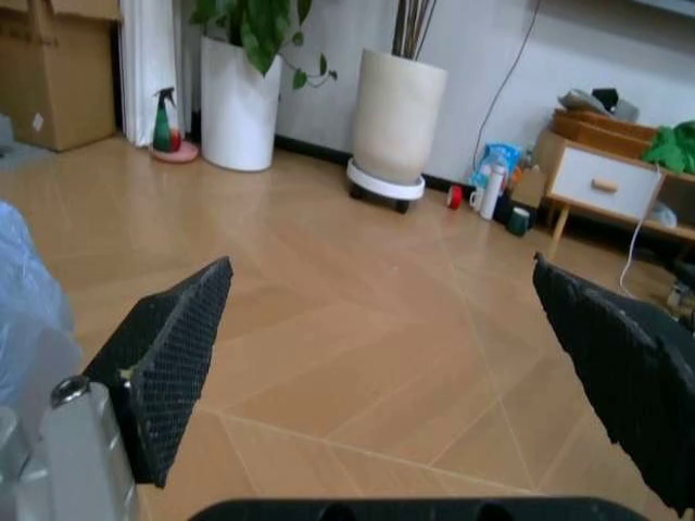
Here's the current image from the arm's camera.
Operator: Is the spot at 518,145 nearer than 3 ft to the camera or not? (Y/N)
Robot: N
Operator: How far is the spot at 22,178 from where the picture was taken? I need it in feet.
Robot: 3.9
Operator: Straight-line distance, the spot at 294,380 to the spot at 22,178? I need it in feet.
Robot: 3.8
Operator: Is the spot at 692,275 less than 3 ft away from where the picture was taken? (Y/N)
Robot: N
Operator: How do the spot at 197,163 and the spot at 128,191 compare, which is closer to the camera?
Robot: spot at 128,191
Operator: What is the true 3D distance from the spot at 518,145 to the spot at 692,275? I need it in feet.
Robot: 3.1
Operator: Does the spot at 294,380 sit beyond the 2 ft mark from the camera? (Y/N)
Robot: Y
Operator: Tell me the distance from the viewpoint to the spot at 475,436. I need it in feet.
Robot: 2.4
